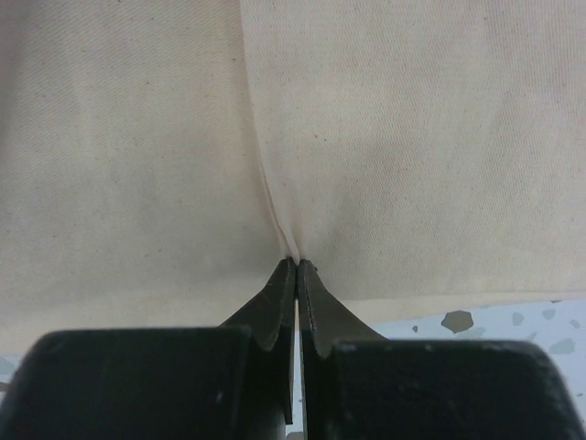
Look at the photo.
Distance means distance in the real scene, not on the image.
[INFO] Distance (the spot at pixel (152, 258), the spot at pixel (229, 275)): 0.03 m
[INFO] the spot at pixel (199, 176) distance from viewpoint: 0.13 m
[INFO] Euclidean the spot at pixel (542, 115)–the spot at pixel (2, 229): 0.19 m
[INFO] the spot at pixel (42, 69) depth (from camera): 0.10 m
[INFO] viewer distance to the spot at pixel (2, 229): 0.12 m
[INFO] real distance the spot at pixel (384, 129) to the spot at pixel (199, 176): 0.07 m
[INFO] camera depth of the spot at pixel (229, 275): 0.15 m
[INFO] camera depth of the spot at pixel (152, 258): 0.14 m
